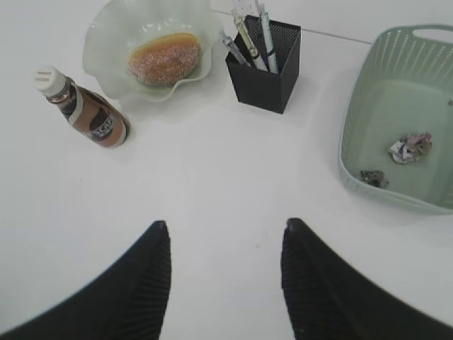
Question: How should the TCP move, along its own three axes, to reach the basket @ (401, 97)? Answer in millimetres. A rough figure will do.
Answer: In the tool frame, the offset from the fingertips to the basket @ (401, 97) is 247 millimeters to the right, 50 millimeters down and 360 millimeters forward.

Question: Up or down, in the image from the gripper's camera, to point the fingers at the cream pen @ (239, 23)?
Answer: To face the cream pen @ (239, 23) head-on, the arm should shift in its camera frame up.

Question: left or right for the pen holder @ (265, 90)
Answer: To grasp the pen holder, the jaws have to slide right.

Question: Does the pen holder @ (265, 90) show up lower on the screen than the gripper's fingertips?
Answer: No.

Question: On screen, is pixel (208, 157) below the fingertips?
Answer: No.

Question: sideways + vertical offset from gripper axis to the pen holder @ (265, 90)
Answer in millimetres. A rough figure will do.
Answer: The alignment correction needed for the pen holder @ (265, 90) in the end effector's frame is 59 millimeters to the right and 35 millimeters down.

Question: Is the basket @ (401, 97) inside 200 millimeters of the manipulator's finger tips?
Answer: No.

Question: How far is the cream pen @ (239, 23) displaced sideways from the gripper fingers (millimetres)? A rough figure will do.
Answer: Lining my fingers up with the cream pen @ (239, 23) takes a sideways move of 25 millimeters to the right.

